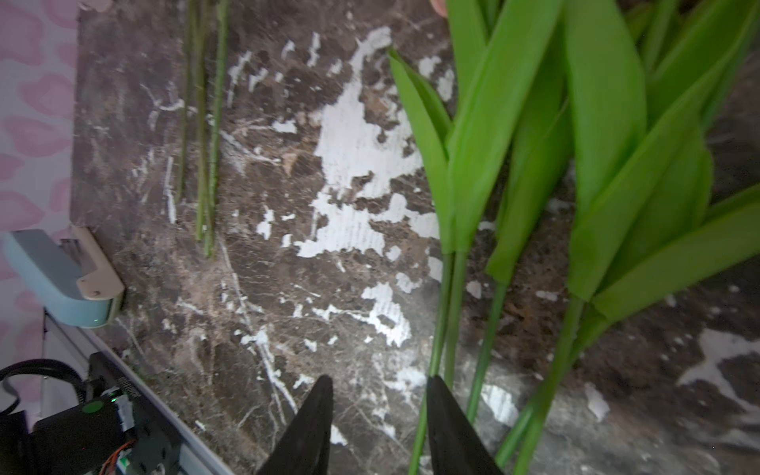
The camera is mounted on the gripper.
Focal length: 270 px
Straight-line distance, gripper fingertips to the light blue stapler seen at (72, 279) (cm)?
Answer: Around 38.9 centimeters, I'd say.
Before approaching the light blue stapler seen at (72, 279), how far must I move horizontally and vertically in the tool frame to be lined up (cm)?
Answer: Move 33.7 centimeters left and 8.0 centimeters down.
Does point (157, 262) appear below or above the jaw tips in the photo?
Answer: Point (157, 262) appears above the jaw tips in the photo.
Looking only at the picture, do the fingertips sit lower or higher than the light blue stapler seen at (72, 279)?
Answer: The fingertips are lower in the picture.
